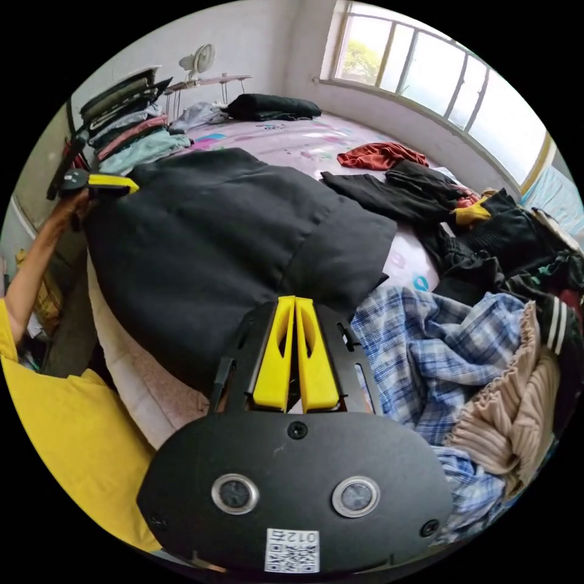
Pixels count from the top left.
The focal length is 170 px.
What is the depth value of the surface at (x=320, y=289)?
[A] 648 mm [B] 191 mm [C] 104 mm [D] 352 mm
B

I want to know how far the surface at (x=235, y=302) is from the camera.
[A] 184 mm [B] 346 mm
A

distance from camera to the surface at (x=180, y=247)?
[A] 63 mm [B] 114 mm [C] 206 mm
C

